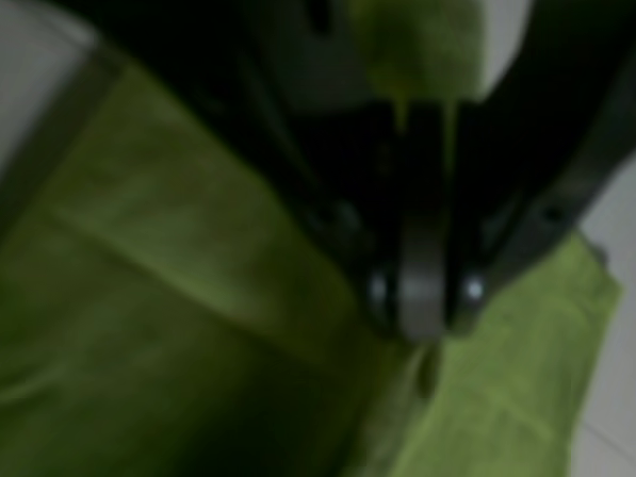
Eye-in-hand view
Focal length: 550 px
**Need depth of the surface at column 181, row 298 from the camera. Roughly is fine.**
145 mm.

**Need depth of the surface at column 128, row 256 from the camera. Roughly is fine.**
138 mm.

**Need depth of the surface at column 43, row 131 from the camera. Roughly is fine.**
128 mm.

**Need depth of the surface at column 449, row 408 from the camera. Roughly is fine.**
211 mm.

